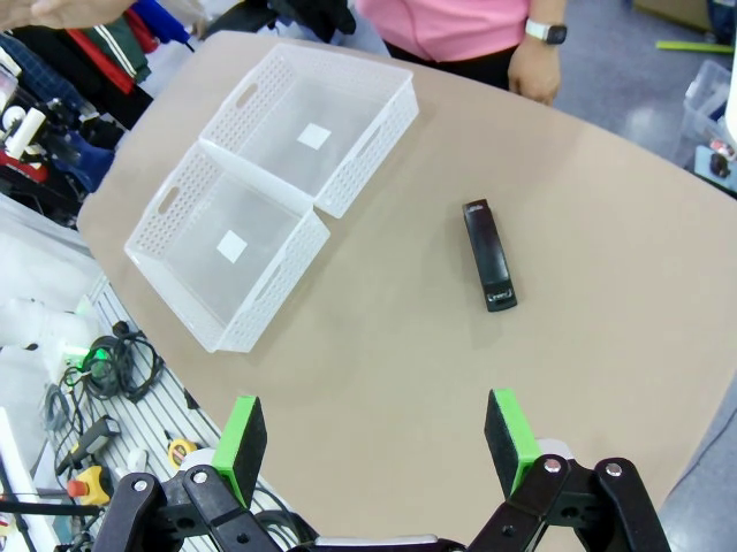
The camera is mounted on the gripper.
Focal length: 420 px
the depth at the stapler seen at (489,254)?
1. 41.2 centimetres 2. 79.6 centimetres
1
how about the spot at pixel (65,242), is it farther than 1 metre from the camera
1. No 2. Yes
2
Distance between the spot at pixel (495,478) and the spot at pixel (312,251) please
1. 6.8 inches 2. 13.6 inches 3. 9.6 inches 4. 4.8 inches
2
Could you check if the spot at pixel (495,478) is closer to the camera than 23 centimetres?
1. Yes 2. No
2
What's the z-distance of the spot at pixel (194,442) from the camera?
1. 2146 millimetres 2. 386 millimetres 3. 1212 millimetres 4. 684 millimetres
4
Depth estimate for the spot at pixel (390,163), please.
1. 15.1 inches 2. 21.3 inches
2
